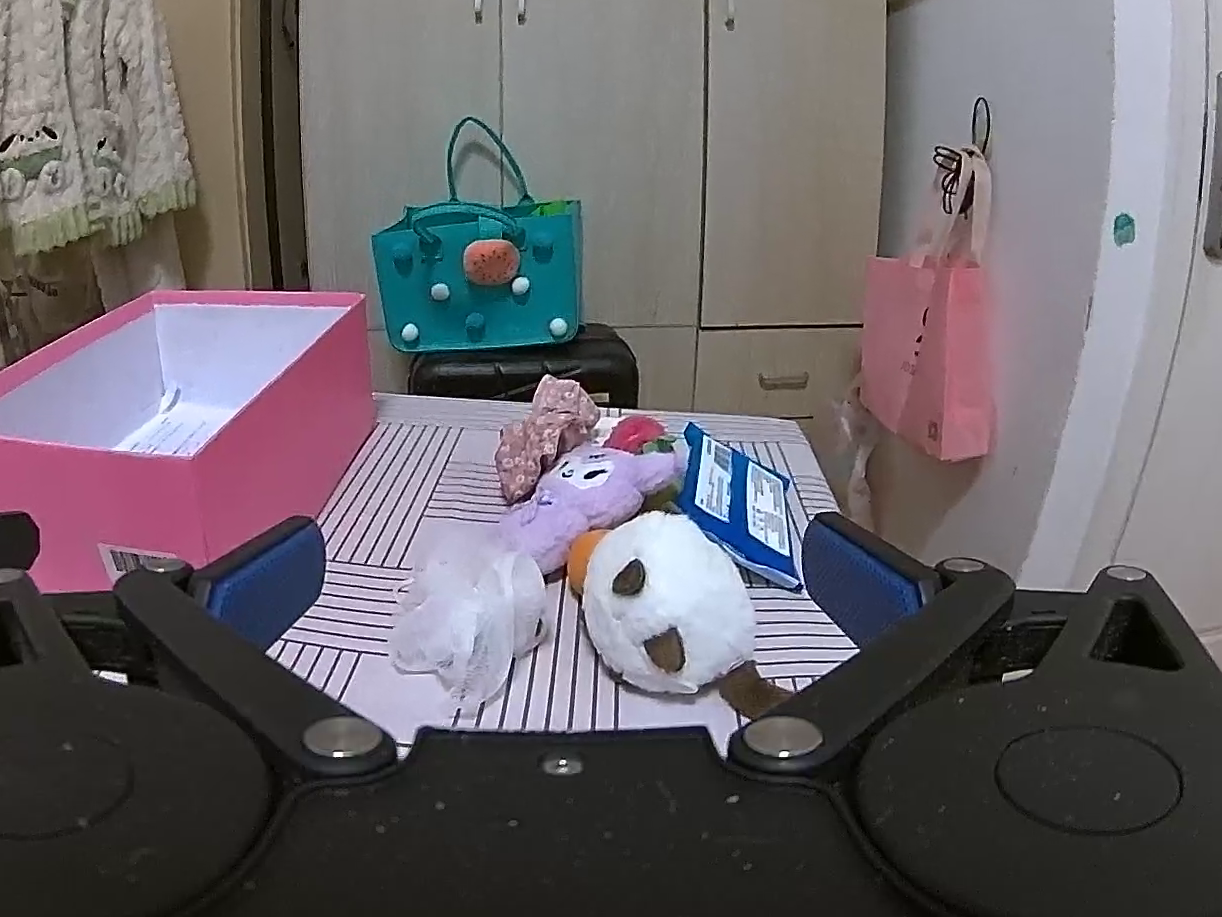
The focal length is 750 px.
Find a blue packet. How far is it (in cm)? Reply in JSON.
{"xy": [738, 502], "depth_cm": 43.7}
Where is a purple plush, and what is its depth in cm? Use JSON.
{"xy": [598, 497], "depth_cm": 41.0}
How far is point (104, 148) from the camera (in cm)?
107.4
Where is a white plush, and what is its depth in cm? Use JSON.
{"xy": [668, 607], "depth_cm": 29.9}
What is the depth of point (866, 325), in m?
1.167
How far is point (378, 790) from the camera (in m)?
0.050
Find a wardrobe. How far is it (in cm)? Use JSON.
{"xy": [593, 42], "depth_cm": 118.2}
